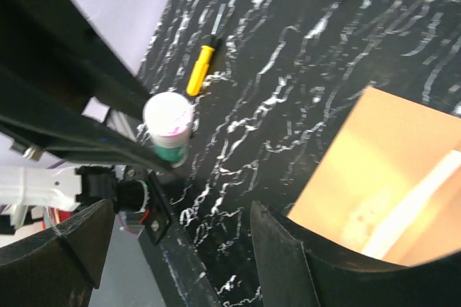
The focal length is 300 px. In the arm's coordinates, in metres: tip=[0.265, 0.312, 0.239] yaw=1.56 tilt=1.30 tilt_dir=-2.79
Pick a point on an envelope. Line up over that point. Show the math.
Envelope: at (401, 140)
Going straight down, the gripper lands at: (368, 222)
Error right in the picture ≈ 0.038 m
Error up in the picture ≈ 0.069 m
Picture right, in the arm's axes = (cos(yaw), sin(yaw)) = (cos(1.56), sin(1.56)) = (0.011, 1.000)
Picture up, in the arm's axes = (-sin(yaw), cos(yaw)) = (-1.000, 0.011)
Move = error right × picture right + error up × picture up = 0.038 × (0.011, 1.000) + 0.069 × (-1.000, 0.011) = (-0.069, 0.039) m
Target = tip + move = (0.265, 0.312) + (-0.069, 0.039) = (0.196, 0.351) m
Length of the move = √((-0.069)² + 0.039²) = 0.079 m
Lined up already (within 0.02 m)? 0.079 ≥ 0.02, so no
